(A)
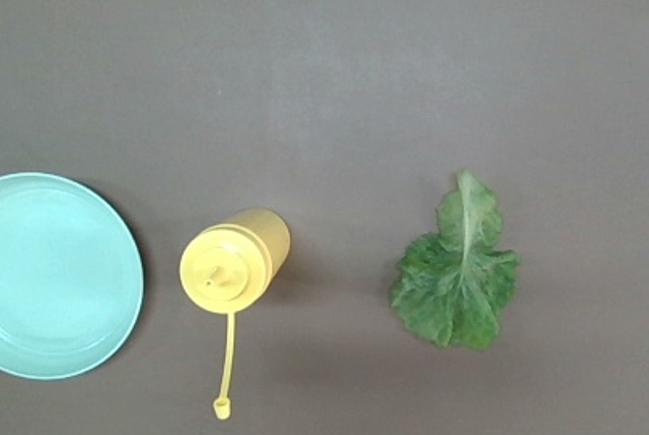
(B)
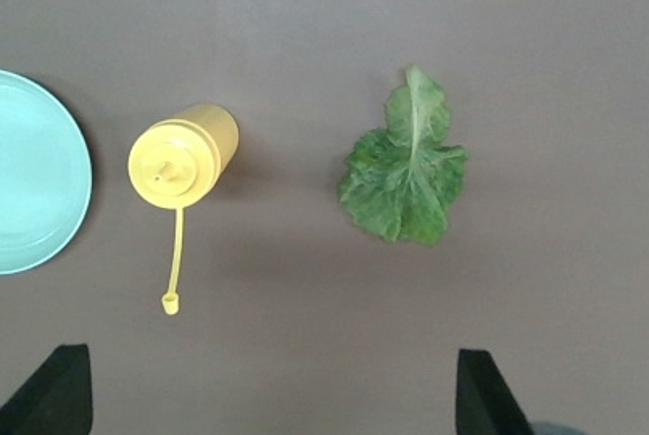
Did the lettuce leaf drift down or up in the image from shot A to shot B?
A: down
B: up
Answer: B
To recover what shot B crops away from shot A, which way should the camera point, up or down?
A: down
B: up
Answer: B
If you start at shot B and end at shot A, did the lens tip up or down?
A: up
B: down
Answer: A
